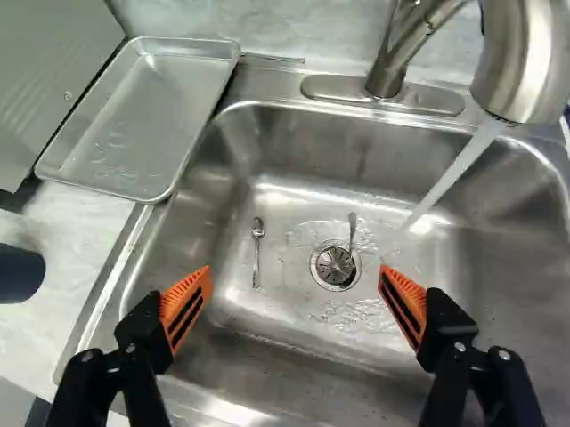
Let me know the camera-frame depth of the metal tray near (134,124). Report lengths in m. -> 0.339 m.
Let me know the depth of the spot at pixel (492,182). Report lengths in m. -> 0.322 m.
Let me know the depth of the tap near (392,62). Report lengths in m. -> 0.260 m.
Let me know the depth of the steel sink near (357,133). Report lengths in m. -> 0.341 m.
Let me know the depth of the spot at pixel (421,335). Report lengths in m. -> 0.117 m.
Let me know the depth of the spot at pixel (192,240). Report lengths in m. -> 0.328 m.
